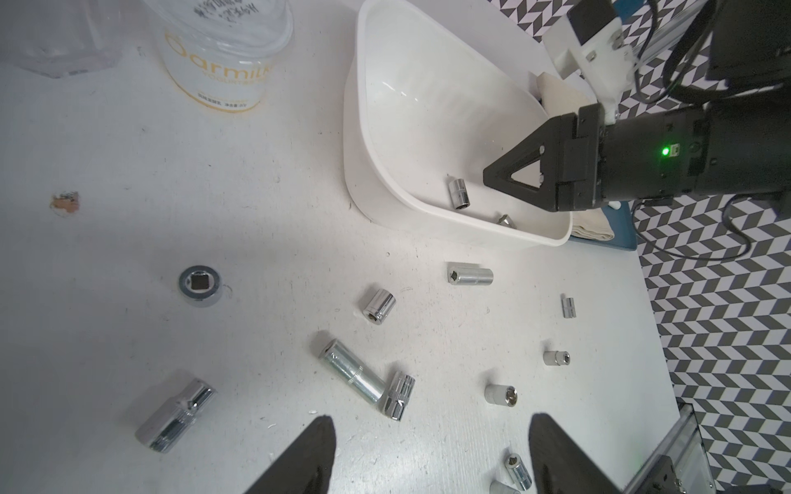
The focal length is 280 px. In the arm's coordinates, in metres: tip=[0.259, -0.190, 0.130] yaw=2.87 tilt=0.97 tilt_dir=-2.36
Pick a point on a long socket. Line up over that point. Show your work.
Long socket: at (353, 373)
Where the gripper would land: (312, 390)
Offset right in the image ≈ 0.021 m
Offset up in the image ≈ 0.009 m
Image right, in the arm's axes = (cos(yaw), sin(yaw)) = (cos(2.87), sin(2.87)) = (-0.963, 0.268)
Image up, in the arm's axes = (-sin(yaw), cos(yaw)) = (-0.268, -0.963)
Move = offset right × image right + offset up × image up = 0.021 × (-0.963, 0.268) + 0.009 × (-0.268, -0.963) = (-0.023, -0.003) m
New position = tip + move = (0.259, -0.190) + (-0.023, -0.003) = (0.236, -0.193) m
Distance to move = √((-0.023)² + (-0.003)²) = 0.023 m
Lined up before moving (within 0.02 m)? 0.023 ≥ 0.02, so no
